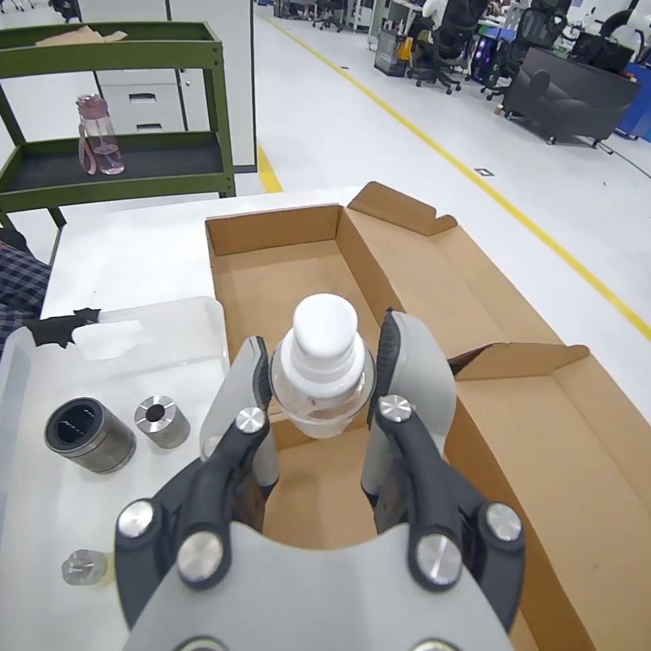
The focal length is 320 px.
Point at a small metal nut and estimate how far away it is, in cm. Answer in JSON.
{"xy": [82, 566], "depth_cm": 23.4}
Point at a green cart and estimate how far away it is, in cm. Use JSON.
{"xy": [78, 57], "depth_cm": 62.1}
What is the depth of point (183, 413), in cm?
35.9
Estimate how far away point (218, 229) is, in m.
0.472
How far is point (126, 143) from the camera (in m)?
1.044
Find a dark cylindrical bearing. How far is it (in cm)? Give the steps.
Position in the image: (90, 434)
Edge pixels: (52, 413), (131, 456)
Apparent size = sqrt((131 - 52)**2 + (456 - 413)**2) = 90 px
True size ~ 8.2 cm
Depth = focal length * true size / apparent size = 320 * 8.2 / 90 = 29.2 cm
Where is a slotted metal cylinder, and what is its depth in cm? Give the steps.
Position in the image: (162, 420)
Edge pixels: (142, 401), (183, 442)
Apparent size = sqrt((183 - 142)**2 + (442 - 401)**2) = 58 px
True size ~ 5.9 cm
Depth = focal length * true size / apparent size = 320 * 5.9 / 58 = 32.6 cm
